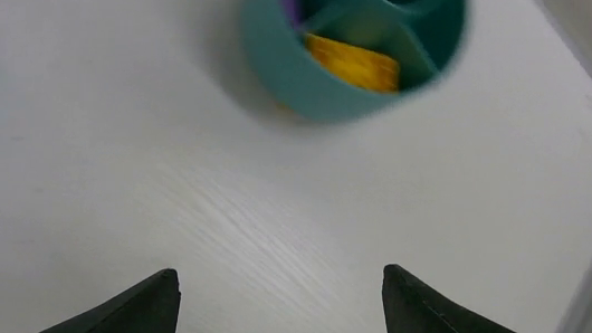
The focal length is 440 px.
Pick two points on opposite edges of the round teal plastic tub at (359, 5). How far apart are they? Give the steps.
Actual size ~ 15.2 cm
Edge pixels: (241, 35), (461, 35)
Apparent size = 461 - 241 = 220 px
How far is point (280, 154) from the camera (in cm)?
34.7
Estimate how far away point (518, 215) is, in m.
0.434
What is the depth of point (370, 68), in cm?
29.7
